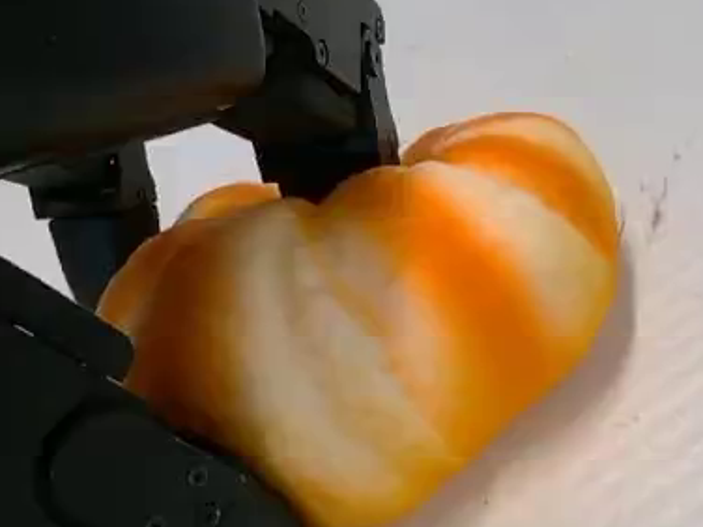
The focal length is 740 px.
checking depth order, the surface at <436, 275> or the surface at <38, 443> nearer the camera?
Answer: Looks like the surface at <38, 443>.
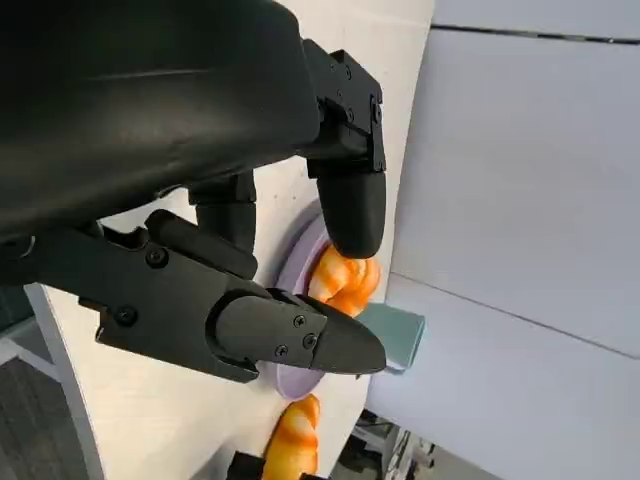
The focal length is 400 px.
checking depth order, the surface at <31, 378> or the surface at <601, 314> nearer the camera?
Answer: Looks like the surface at <601, 314>.
